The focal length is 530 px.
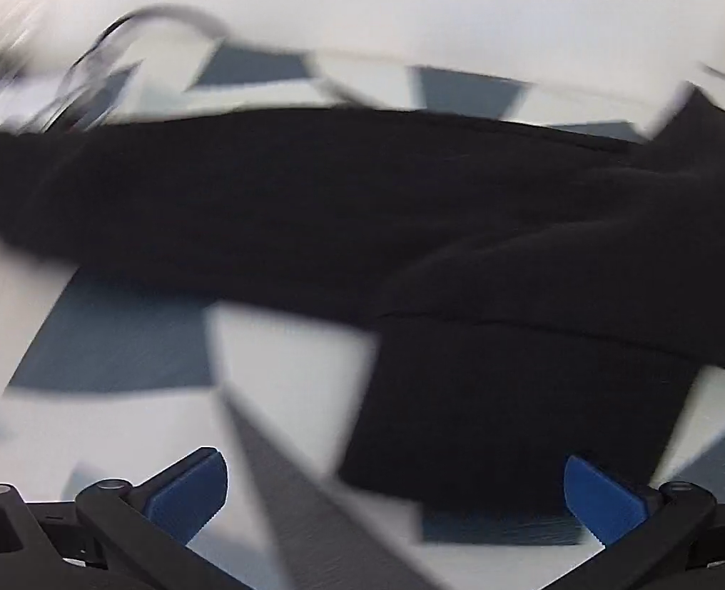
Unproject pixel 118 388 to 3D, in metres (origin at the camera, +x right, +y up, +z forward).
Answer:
(-0.104, -0.038, 0.205)

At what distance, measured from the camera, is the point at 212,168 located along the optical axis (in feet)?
0.987

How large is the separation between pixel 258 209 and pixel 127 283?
7.9 centimetres

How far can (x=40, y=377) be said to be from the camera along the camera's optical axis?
0.683 feet

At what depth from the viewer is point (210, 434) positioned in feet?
0.623

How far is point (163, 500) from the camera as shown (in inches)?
3.92

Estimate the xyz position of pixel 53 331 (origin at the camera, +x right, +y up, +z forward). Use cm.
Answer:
(-15.1, -1.6, 22.8)

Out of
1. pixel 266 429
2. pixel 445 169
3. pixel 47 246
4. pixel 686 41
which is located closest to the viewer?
pixel 266 429

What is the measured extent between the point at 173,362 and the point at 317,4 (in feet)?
1.178

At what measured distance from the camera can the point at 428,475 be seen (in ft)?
0.567

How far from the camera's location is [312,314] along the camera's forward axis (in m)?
0.231

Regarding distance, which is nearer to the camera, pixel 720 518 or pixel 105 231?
pixel 720 518

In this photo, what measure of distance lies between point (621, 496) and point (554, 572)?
0.267 feet

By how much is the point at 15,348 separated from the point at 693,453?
31.8cm

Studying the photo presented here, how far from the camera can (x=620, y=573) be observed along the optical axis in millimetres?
63

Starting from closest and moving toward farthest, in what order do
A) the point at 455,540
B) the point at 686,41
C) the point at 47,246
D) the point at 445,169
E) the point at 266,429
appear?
the point at 455,540
the point at 266,429
the point at 47,246
the point at 445,169
the point at 686,41

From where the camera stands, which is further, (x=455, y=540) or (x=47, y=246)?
(x=47, y=246)

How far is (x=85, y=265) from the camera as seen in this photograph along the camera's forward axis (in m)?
0.241

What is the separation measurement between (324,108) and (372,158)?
0.227 feet

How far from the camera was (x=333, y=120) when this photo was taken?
1.117ft

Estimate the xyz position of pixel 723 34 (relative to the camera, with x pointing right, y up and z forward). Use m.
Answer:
(0.347, 0.265, 0.387)

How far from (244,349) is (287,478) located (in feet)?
0.204

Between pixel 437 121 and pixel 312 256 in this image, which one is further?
pixel 437 121
